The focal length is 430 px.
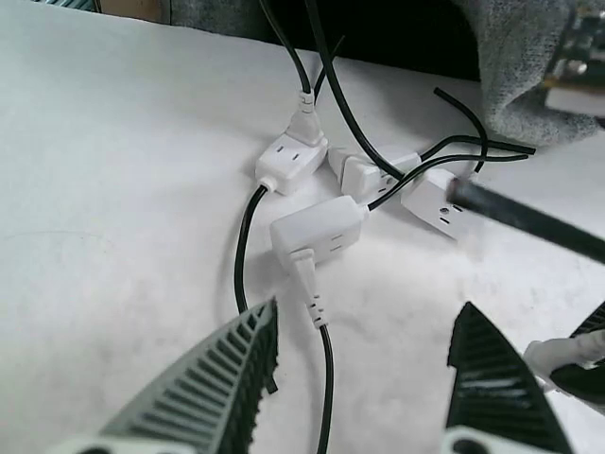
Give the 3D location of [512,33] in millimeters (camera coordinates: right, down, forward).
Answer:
(135, -125, 274)

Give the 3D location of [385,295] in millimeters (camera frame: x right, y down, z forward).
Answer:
(47, 38, 240)

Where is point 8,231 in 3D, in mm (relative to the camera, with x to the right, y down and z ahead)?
(-161, 1, 235)

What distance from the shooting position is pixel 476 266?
10.41 inches

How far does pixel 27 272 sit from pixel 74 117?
0.129 m

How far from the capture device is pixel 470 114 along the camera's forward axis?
0.365m

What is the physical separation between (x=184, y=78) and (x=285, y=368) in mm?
251

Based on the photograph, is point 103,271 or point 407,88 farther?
point 407,88

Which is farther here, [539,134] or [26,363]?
[539,134]

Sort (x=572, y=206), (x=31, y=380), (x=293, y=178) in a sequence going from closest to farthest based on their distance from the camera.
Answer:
1. (x=31, y=380)
2. (x=293, y=178)
3. (x=572, y=206)

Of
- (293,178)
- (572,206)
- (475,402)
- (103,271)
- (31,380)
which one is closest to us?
(475,402)

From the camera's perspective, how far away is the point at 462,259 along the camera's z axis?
266 mm

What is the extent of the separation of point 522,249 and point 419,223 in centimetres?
6.9

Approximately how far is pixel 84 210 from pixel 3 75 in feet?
0.525

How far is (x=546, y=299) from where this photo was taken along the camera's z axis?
25.6 centimetres

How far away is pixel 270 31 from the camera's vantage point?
1.318ft

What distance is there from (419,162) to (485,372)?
0.675 ft

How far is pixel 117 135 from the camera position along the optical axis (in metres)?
0.294

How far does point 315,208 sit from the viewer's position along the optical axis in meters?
0.230

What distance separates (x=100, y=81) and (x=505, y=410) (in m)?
0.347

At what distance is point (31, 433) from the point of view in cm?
17.5

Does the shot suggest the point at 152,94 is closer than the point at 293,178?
No

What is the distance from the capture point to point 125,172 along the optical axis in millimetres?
273
